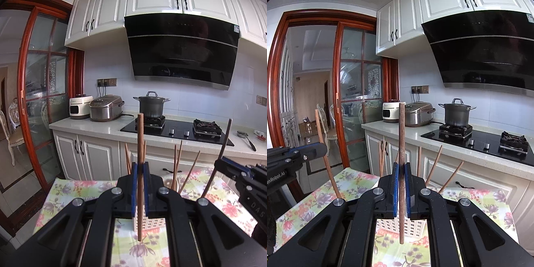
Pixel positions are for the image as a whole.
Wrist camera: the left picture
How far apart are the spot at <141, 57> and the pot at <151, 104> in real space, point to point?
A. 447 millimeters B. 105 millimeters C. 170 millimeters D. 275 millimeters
A. 447 millimeters
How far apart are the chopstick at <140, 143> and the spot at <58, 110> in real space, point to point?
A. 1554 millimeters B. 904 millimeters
A. 1554 millimeters
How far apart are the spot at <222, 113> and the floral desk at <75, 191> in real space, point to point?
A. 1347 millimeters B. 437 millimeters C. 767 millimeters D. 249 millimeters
A. 1347 millimeters
